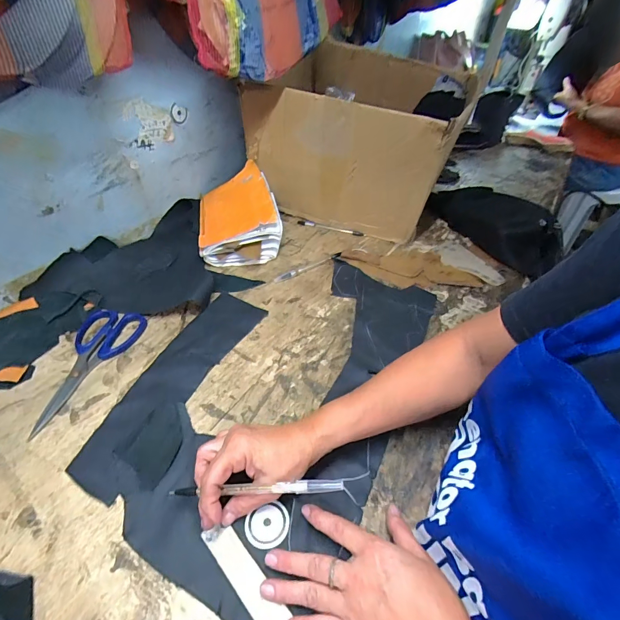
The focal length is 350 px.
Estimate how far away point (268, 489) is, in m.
0.300
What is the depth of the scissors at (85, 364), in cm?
44.0
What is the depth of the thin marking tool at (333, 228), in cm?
71.9
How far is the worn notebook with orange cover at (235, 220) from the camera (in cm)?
65.2
